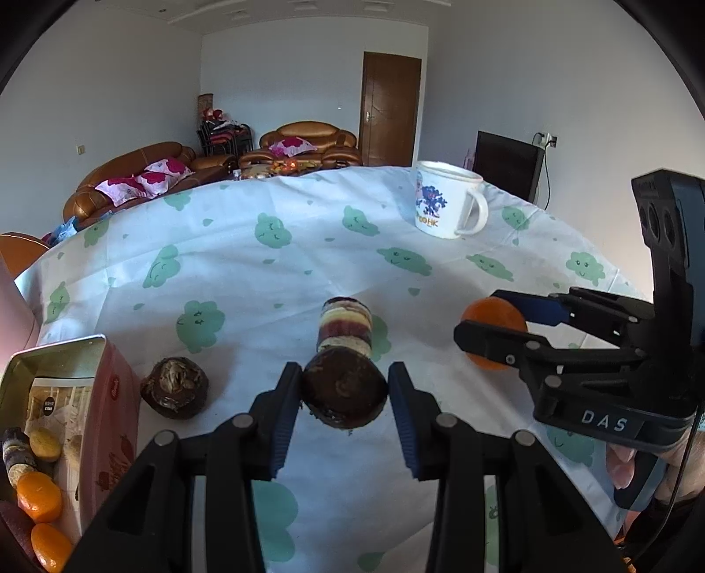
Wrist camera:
Q: Estimate depth: the point at x=506, y=148.
A) 49 inches B) 198 inches C) 98 inches
A: A)
Q: Determine whether the point at x=127, y=238 is located at a distance greater than 20 inches from the camera.
A) No B) Yes
A: A)
Q: Give me the range from the camera to the point at x=506, y=181.
A) 51 inches B) 93 inches
A: A)
Q: From where this photo was taken, how far away is the point at x=346, y=270?
A) 22 inches B) 5 inches C) 11 inches D) 3 inches
A: C)
Q: Which is the more distant of the point at x=279, y=340 and the point at x=531, y=263?
A) the point at x=279, y=340 B) the point at x=531, y=263
A: B)
